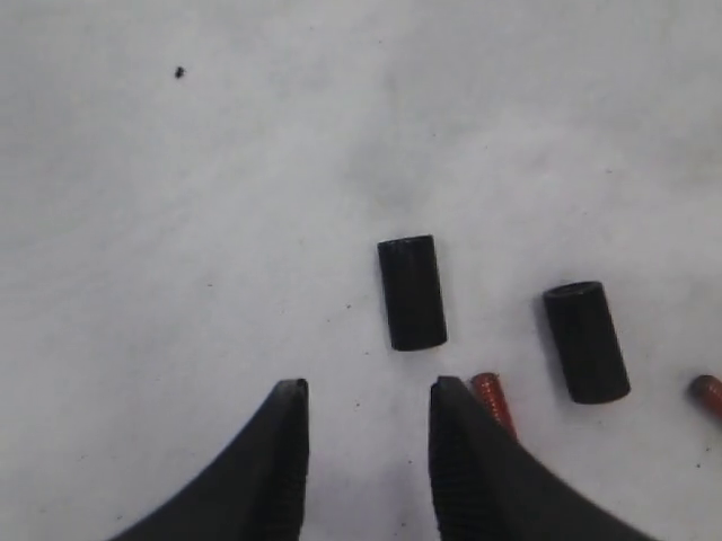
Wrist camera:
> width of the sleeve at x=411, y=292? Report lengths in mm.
18 mm.
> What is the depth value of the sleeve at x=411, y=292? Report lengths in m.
0.173 m.
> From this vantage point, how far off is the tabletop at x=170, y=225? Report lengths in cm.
18.6 cm.
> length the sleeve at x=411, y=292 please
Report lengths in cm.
3.6 cm.
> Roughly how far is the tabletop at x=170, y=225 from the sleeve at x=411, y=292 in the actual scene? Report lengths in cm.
8.4 cm.
